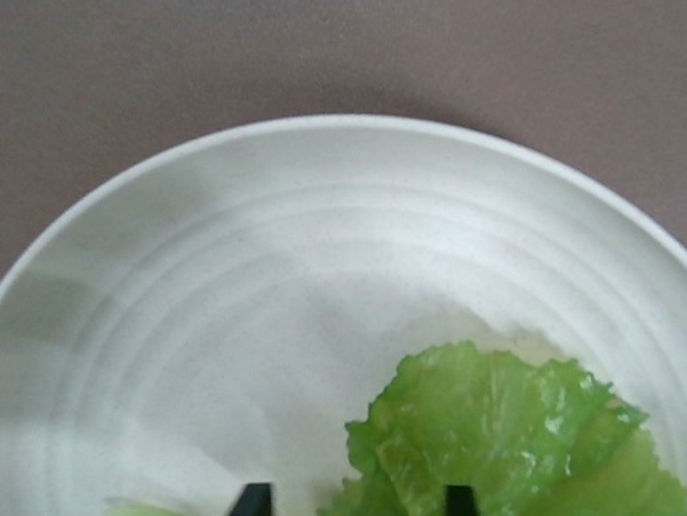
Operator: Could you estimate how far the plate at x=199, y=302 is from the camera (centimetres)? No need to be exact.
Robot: 17 cm.
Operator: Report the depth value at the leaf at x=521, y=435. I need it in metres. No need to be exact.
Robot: 0.15 m.
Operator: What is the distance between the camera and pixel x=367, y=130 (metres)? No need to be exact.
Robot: 0.13 m.
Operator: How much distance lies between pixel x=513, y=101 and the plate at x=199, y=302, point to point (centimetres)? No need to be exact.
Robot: 10 cm.
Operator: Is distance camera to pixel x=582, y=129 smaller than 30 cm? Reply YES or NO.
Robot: YES.
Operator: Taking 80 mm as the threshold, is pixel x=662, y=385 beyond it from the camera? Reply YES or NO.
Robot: YES.
